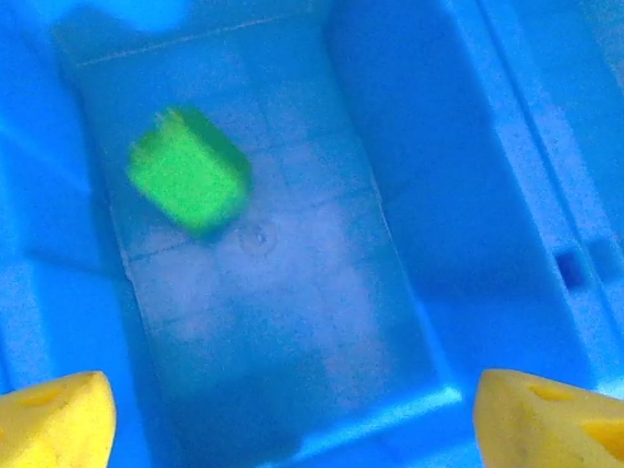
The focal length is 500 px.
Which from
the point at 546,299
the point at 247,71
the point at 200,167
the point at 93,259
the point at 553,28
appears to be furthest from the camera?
the point at 553,28

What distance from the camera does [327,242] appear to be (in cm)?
24.1

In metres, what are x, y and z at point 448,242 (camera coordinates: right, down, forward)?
(0.052, 0.003, 0.194)

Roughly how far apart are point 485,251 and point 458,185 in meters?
0.02

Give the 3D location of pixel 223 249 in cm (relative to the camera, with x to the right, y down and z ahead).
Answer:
(-4.2, 0.7, 23.3)

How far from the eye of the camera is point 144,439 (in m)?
0.17

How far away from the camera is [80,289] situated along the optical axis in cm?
15.4

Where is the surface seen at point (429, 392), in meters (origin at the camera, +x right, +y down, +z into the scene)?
(0.054, 0.073, 0.237)

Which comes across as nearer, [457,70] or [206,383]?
[457,70]

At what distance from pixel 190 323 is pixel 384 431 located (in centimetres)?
9.8

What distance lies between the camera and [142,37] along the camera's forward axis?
0.753ft

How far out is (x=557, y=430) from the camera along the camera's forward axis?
0.231 ft

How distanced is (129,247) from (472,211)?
15.0 cm

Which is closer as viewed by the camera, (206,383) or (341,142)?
(206,383)

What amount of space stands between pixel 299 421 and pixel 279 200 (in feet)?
0.33

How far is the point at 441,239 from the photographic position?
0.20 m

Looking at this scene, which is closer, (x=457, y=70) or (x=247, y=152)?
(x=457, y=70)

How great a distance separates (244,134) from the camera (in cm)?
24.2

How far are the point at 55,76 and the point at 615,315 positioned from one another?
0.692 feet

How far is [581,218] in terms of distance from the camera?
0.14m

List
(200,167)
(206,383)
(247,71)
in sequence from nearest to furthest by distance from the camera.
1. (200,167)
2. (206,383)
3. (247,71)

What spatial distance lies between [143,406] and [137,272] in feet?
0.21

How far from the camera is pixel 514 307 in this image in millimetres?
163
